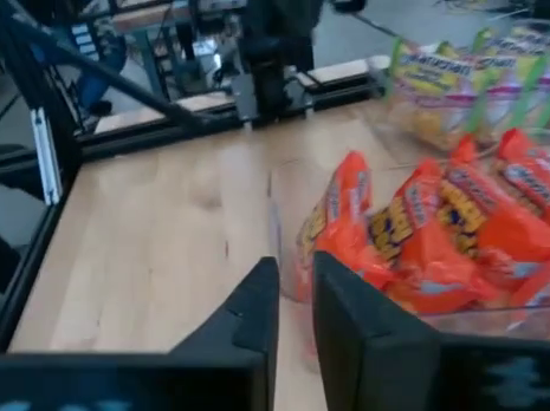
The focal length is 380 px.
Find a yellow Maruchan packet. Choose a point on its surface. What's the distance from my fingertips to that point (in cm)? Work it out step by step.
Where the fingertips would meet: at (287, 275), depth ~ 10.9 cm
Yellow Maruchan packet: at (435, 86), depth ~ 45.9 cm
Forward = object depth - fingertip depth = 45.9 - 10.9 = 35.0 cm
Right of the fingertips ~ 21.4 cm
Down from the fingertips ~ -16.8 cm
Straight-line distance = sqrt(forward**2 + right**2 + down**2) = sqrt(35.0**2 + 21.4**2 + (-16.8)**2) = 44.3 cm
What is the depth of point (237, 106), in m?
0.661
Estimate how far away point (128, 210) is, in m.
0.522
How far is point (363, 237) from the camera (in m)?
0.269
